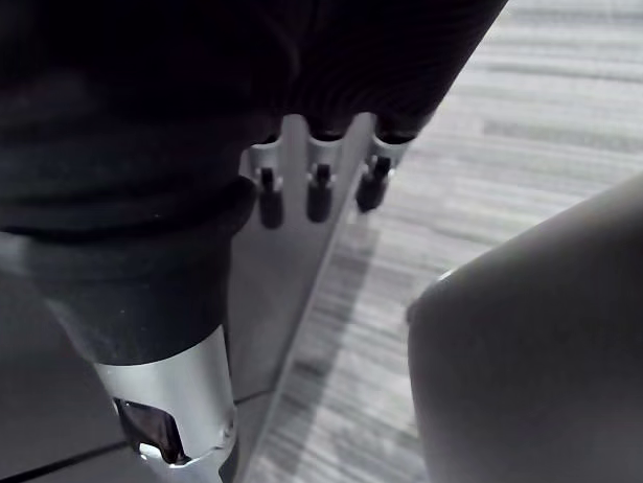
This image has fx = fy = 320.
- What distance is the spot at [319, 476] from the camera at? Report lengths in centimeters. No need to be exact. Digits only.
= 56
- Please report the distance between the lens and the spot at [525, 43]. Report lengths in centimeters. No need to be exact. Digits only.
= 67
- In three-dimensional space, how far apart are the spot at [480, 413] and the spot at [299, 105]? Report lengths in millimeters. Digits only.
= 169
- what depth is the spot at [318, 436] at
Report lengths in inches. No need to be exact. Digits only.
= 23
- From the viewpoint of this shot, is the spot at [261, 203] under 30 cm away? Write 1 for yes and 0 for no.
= 1
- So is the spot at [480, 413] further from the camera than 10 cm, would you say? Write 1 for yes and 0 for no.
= 1
